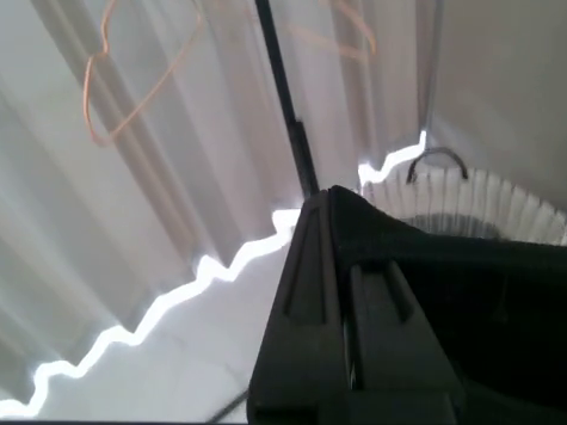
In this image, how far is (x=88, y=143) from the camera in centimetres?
89.6

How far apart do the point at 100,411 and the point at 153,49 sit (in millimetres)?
1036

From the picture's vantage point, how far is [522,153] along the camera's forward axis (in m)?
1.411

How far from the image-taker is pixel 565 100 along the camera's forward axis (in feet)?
4.001

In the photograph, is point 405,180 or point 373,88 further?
point 373,88

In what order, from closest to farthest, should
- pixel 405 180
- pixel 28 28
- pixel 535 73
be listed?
pixel 28 28 → pixel 405 180 → pixel 535 73

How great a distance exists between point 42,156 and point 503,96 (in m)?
1.451

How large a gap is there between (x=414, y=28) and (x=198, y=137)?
2.823 ft

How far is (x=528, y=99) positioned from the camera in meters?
1.313

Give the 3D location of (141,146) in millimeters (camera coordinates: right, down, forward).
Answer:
(-346, -162, 963)

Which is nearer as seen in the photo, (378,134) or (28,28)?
(28,28)

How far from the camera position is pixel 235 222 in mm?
1199

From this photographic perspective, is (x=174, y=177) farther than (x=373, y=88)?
No

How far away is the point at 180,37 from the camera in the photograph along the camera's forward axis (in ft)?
2.962

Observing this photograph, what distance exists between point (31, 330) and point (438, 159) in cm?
115.8

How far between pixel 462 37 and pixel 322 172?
740mm

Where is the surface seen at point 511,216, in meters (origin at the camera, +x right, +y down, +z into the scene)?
(0.550, 0.010, 0.912)

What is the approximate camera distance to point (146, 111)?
0.937 m

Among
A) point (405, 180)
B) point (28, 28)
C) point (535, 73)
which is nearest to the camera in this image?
point (28, 28)

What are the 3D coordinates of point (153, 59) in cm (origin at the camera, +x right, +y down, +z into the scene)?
(-29.5, -35.0, 89.5)

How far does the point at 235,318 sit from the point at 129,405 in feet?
1.316

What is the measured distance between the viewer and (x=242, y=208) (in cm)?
119.0

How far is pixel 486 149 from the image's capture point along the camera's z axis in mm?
1527
